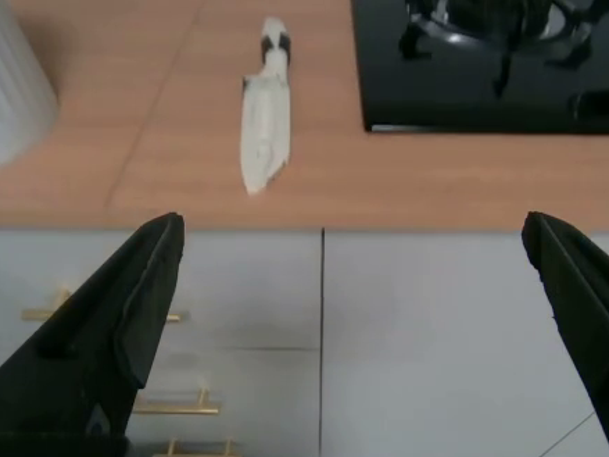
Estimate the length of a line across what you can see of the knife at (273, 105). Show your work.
Actual size ~ 4.2 cm
Edges: (243, 105), (290, 105)
Size in the image = 290 - 243 = 47 px
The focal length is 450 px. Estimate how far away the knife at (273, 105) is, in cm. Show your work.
Depth = focal length * actual size / size in the image = 450 * 4.2 / 47 = 40.2 cm
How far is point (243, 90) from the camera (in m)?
0.420
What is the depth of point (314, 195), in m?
0.352
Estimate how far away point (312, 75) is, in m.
0.454
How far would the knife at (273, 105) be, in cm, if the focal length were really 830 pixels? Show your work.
Depth = focal length * actual size / size in the image = 830 * 4.2 / 47 = 74.2 cm
